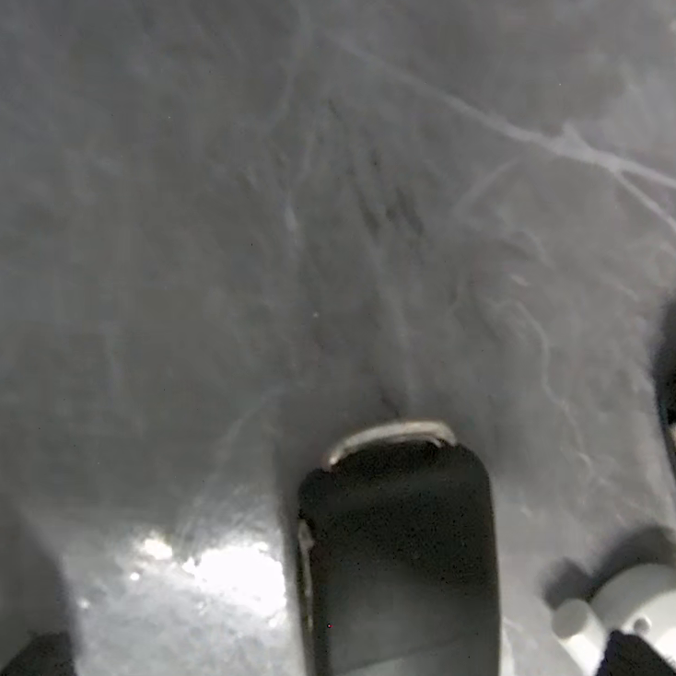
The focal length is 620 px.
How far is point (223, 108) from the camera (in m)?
0.09
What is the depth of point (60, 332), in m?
0.09
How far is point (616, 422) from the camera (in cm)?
12.3
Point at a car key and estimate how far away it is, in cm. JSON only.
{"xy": [392, 601], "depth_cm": 9.9}
